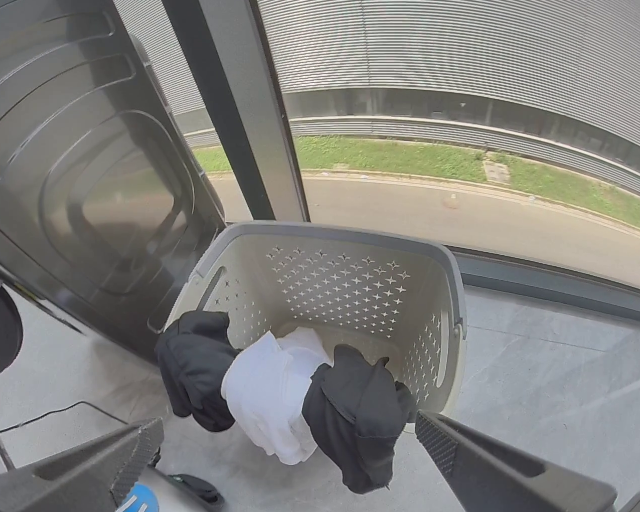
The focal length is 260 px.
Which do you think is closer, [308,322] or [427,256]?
[427,256]

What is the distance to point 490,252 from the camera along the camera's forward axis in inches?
26.64

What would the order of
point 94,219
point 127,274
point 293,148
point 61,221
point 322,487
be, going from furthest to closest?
1. point 293,148
2. point 322,487
3. point 127,274
4. point 94,219
5. point 61,221

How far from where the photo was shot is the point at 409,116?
0.484 m

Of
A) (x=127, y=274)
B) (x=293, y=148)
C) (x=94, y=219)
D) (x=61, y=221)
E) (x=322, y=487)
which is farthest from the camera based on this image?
(x=293, y=148)

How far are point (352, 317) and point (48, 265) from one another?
57.0cm

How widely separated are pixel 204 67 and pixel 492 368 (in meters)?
0.858

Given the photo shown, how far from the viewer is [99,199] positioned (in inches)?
11.97

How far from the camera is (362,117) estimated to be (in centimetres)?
51.9

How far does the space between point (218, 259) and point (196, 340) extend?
0.163m

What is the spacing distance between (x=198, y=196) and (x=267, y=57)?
319 mm

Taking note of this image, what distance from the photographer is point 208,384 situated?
27.3 cm

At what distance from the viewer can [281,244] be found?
1.496 feet

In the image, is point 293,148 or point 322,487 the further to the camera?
point 293,148

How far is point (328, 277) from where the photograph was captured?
0.489 meters

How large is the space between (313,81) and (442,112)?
0.252 m

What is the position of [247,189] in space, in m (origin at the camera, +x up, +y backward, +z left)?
(0.149, -0.554, 0.157)

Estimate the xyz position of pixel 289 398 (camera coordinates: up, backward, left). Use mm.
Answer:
(-162, -268, 32)

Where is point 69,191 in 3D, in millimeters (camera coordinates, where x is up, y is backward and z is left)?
(99, -257, 332)

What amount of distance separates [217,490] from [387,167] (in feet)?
2.779

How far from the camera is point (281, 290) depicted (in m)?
0.576

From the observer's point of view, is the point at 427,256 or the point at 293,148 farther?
the point at 293,148

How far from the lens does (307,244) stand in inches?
17.31
